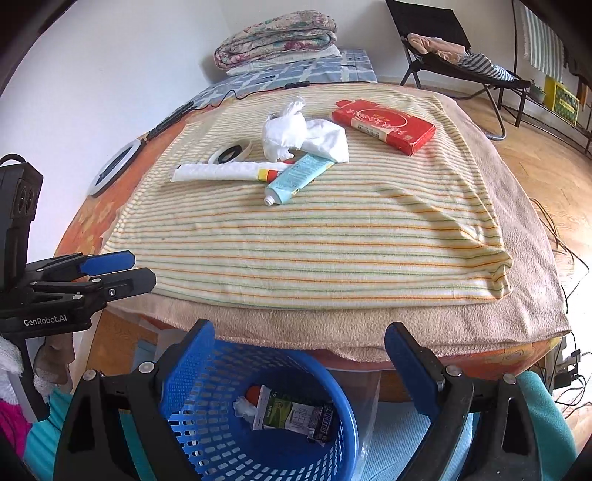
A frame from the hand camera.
Camera-to-green wrapper seen at (292, 414) range? Report lengths in m.
0.346 meters.
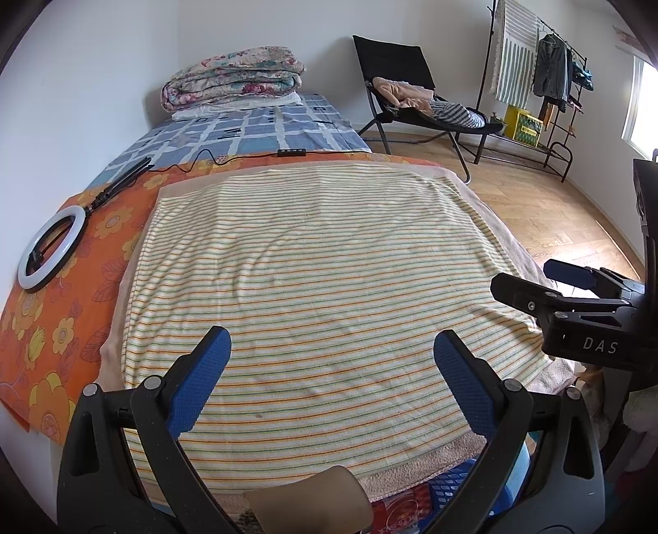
Camera-to-spot at pixel (179, 286) range? Report lengths in m.
0.266 meters.
